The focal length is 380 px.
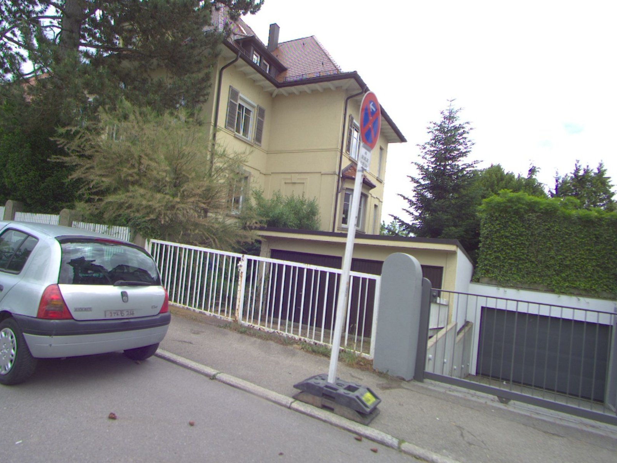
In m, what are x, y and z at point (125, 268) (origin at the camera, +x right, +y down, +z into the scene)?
(-2.11, 0.41, 4.28)

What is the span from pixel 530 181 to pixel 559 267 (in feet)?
28.5

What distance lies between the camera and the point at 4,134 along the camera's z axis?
1007 centimetres

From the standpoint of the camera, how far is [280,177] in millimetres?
18467

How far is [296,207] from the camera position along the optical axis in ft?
49.1

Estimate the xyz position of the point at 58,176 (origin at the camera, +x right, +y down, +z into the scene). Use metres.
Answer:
(-6.87, -1.46, 10.13)

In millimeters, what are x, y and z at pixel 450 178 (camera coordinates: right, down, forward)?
(6871, -2451, 18962)

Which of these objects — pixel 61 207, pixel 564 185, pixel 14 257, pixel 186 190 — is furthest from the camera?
pixel 564 185

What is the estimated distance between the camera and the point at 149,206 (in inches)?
321

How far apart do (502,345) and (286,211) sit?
29.6 feet

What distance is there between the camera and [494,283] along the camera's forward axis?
46.7ft

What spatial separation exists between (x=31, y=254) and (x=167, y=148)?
558 centimetres

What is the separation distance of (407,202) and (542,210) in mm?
6161

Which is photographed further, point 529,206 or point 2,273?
point 529,206

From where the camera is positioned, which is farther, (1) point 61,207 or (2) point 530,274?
(2) point 530,274

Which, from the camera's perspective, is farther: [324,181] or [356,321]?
[324,181]

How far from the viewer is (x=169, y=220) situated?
26.0 ft

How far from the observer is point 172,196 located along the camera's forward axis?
8.24 m

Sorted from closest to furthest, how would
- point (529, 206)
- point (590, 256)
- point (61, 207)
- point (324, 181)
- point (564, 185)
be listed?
point (61, 207), point (590, 256), point (529, 206), point (324, 181), point (564, 185)

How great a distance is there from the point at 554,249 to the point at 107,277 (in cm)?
1442

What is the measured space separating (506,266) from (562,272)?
1.68 metres

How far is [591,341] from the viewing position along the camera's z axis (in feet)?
42.3

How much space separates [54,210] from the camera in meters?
10.5
